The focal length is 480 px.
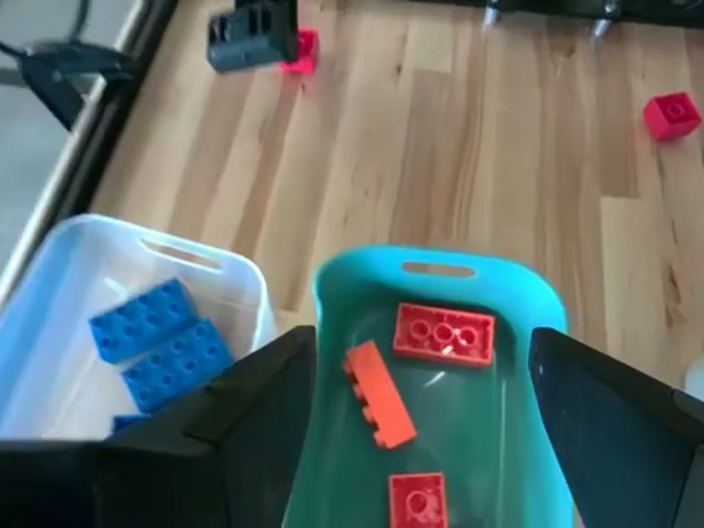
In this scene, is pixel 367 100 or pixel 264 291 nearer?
pixel 264 291

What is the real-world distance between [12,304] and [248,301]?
0.136 m

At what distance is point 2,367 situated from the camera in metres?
0.288

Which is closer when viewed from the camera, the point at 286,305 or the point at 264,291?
the point at 264,291

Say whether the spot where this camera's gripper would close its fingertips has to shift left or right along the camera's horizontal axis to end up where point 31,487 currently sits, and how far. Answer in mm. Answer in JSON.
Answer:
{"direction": "left", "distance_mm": 42}

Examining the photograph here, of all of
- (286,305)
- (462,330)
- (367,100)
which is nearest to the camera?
(462,330)

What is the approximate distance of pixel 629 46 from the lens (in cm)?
42.2

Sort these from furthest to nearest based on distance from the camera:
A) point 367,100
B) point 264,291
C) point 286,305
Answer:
point 367,100 > point 286,305 > point 264,291

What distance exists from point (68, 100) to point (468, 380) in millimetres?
418

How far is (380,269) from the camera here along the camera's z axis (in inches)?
11.62

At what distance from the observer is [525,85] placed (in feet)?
1.354

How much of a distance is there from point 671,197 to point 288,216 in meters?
0.306

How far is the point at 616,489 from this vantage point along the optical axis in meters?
0.071

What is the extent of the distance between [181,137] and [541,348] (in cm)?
38.7

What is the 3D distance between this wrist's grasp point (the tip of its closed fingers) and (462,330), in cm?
21.0

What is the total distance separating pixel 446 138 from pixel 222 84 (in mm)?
206

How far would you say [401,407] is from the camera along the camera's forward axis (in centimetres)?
28.5

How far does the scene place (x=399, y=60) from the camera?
17.05 inches

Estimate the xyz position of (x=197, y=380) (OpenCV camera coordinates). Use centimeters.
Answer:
(-9.7, 7.4, 30.8)

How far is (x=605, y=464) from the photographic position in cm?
7.4

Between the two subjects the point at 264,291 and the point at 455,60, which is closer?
the point at 264,291

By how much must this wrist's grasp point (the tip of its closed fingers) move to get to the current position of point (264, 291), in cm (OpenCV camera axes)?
(-6.8, -0.5, 16.6)

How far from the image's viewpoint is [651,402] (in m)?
0.067

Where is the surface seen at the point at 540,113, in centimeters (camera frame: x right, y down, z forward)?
(16.4, -13.1, 40.0)

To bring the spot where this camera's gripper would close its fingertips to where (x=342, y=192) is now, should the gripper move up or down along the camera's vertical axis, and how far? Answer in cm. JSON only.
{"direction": "up", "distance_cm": 7.7}

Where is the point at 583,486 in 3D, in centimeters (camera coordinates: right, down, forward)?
(4.1, 4.0, 8.1)

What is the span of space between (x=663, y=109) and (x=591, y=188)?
0.319ft
